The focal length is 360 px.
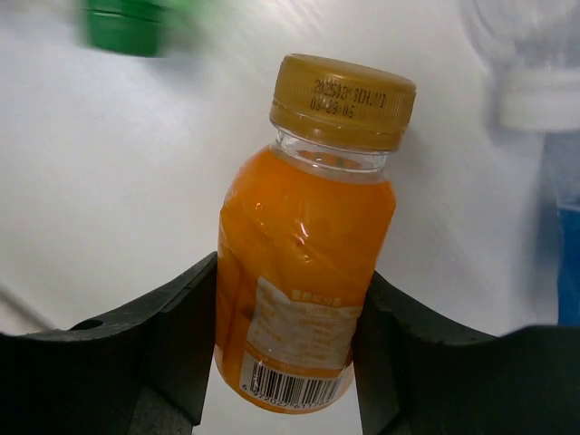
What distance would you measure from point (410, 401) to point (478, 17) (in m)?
0.160

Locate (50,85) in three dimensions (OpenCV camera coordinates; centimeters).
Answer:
(-12.6, -6.6, 17.8)

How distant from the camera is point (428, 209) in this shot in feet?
0.619

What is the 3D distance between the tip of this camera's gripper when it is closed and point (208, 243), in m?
0.074

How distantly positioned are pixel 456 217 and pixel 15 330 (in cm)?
29.5

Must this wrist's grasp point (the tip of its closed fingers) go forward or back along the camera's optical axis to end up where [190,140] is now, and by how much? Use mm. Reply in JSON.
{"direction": "forward", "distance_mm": 35}

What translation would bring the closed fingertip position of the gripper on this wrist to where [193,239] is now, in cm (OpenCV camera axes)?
(-5.5, -0.5, 5.8)

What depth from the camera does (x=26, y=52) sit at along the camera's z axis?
173mm

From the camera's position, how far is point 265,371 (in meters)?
0.109

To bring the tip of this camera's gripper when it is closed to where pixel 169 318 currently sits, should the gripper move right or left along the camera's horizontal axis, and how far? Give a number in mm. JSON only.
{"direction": "left", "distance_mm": 24}

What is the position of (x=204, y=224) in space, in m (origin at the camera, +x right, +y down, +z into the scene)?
(-0.053, 0.005, 0.203)

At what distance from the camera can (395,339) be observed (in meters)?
0.064

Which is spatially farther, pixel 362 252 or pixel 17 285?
pixel 17 285

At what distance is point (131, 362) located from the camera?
0.062m

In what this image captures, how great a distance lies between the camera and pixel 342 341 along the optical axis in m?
0.108

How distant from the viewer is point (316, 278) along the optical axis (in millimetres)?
95

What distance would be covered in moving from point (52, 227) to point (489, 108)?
25.0cm

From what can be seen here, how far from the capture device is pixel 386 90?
91 mm

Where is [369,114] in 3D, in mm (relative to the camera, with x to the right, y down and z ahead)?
(18, -26, 92)

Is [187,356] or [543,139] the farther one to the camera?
[543,139]

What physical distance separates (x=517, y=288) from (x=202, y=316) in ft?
0.603

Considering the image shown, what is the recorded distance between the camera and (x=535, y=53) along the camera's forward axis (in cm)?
15.6

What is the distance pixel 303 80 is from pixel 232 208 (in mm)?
41

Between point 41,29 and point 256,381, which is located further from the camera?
point 41,29

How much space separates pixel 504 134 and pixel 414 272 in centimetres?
8.6

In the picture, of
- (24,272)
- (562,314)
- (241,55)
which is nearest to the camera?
(562,314)

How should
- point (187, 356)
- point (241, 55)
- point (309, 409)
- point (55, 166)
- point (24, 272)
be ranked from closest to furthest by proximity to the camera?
point (187, 356) < point (309, 409) < point (241, 55) < point (55, 166) < point (24, 272)
